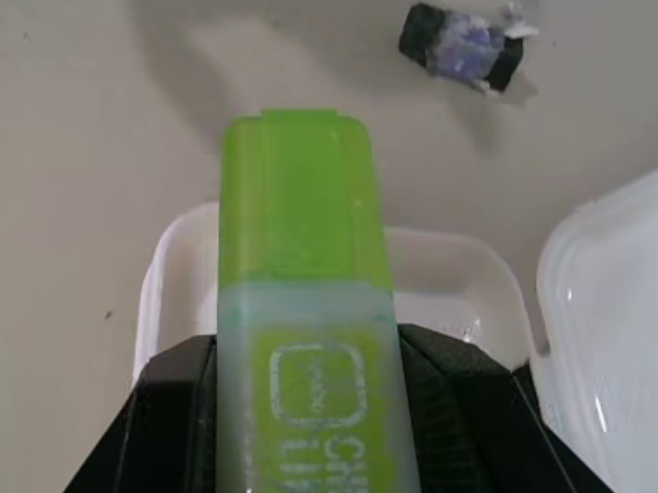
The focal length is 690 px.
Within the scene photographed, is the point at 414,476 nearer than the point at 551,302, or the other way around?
the point at 414,476

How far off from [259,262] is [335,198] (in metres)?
0.017

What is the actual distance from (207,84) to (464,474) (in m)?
0.172

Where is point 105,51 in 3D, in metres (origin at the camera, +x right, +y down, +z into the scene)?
(-0.069, -0.060, 0.208)

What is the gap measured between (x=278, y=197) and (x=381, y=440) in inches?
1.60

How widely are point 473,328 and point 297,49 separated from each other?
0.109 meters

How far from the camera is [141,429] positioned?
0.228 ft

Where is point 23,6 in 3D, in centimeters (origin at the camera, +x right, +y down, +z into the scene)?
(-9.3, -7.4, 20.5)

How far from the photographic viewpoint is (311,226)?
0.100 meters

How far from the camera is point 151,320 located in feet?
0.524

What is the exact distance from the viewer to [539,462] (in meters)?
0.066

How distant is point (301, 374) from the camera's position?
0.269 feet

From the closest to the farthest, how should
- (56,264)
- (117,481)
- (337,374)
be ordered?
(117,481)
(337,374)
(56,264)

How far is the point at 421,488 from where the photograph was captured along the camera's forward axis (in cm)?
7.7

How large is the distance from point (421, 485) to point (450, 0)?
0.227 meters

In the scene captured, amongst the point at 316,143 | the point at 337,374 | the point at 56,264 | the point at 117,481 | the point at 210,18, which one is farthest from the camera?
the point at 210,18

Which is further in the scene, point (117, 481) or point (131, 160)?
point (131, 160)

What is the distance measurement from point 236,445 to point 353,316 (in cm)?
2.3

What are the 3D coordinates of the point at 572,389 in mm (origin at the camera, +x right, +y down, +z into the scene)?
(57, 34, 166)

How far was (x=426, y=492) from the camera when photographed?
0.250 feet

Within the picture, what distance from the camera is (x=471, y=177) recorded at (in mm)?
227

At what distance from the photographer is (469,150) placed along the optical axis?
0.765 ft

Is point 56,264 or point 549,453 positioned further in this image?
point 56,264
